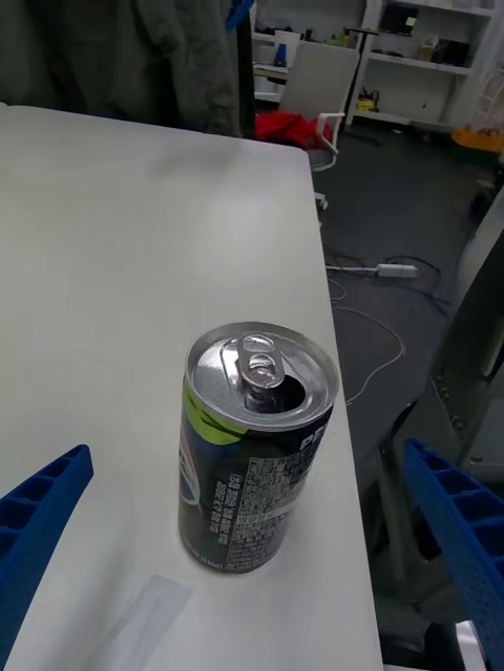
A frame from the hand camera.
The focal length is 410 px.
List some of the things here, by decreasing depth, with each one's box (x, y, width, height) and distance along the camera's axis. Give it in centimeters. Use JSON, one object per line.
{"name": "white shelf", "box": [355, 111, 58, 14], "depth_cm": 468.7}
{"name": "orange basket", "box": [452, 128, 52, 25], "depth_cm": 437.7}
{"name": "white shelf", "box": [369, 52, 101, 25], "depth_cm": 418.4}
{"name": "blue bottle", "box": [274, 44, 13, 23], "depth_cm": 306.7}
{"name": "red cloth", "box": [255, 111, 77, 39], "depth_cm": 236.5}
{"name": "white office chair", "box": [279, 42, 80, 168], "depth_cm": 232.0}
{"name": "white power strip", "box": [326, 263, 94, 16], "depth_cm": 216.8}
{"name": "dark green jacket", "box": [0, 0, 239, 135], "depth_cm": 83.8}
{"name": "clear plastic strip", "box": [85, 576, 107, 95], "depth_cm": 15.6}
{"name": "black soda can", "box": [178, 322, 160, 251], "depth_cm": 13.1}

